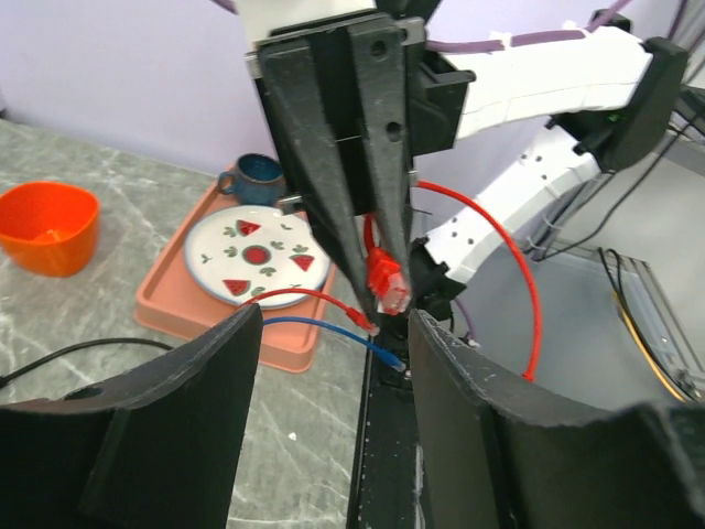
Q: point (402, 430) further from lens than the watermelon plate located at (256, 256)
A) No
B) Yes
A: A) No
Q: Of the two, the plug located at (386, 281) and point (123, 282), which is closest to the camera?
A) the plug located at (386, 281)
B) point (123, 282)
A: A) the plug located at (386, 281)
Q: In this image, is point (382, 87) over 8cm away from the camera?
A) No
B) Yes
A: B) Yes
